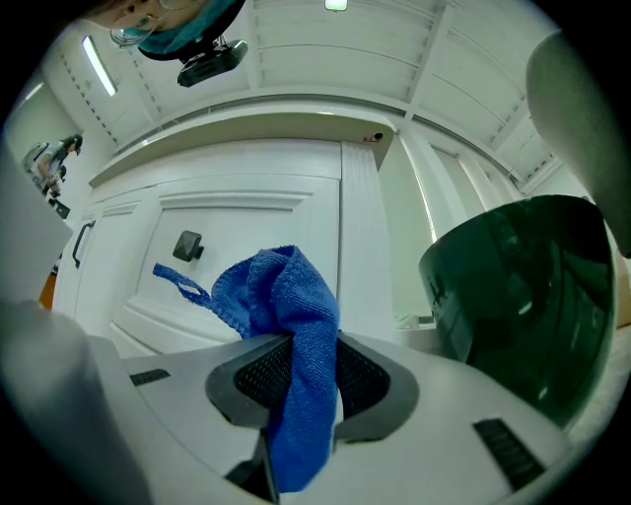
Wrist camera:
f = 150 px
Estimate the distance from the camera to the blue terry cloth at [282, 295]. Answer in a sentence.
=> The blue terry cloth at [282, 295] has a depth from the camera of 8.9 cm.
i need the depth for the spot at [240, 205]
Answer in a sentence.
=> In this image, the depth of the spot at [240, 205] is roughly 15.5 cm.
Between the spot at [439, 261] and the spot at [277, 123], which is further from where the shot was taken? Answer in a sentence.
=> Depth comparison of the spot at [277, 123] and the spot at [439, 261]: the farther is the spot at [439, 261].
